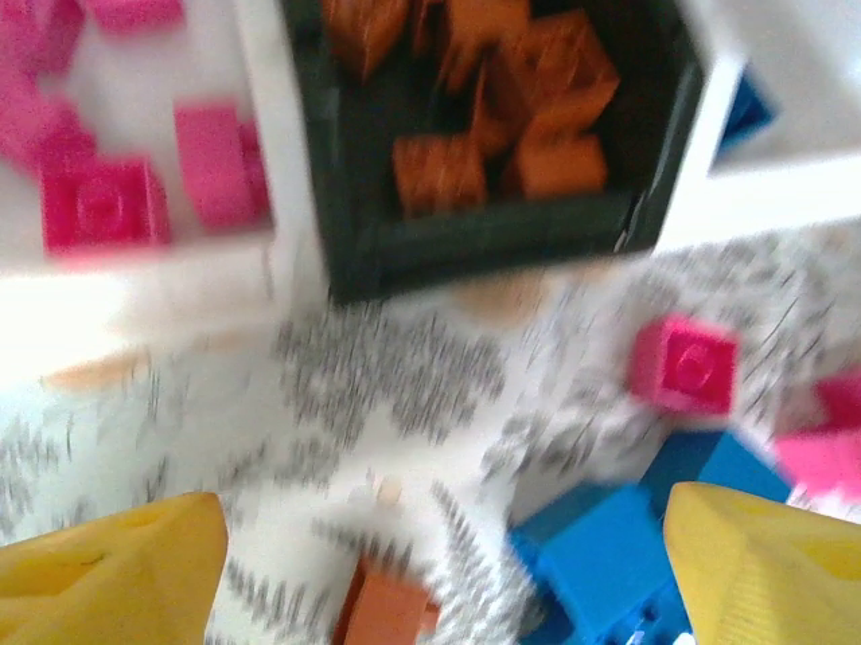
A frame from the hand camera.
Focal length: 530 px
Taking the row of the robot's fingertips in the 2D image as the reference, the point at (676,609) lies below it.
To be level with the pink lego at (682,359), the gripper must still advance 3.9 inches.
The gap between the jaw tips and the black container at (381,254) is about 3.5 inches.
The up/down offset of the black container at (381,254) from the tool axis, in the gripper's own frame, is 0.8 inches up.
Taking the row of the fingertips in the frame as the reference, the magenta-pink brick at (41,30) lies above it.
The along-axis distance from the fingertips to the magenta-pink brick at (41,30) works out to 5.2 inches.
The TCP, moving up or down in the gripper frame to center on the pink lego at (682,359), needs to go 1.0 inches down.
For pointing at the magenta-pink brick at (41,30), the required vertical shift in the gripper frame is up.
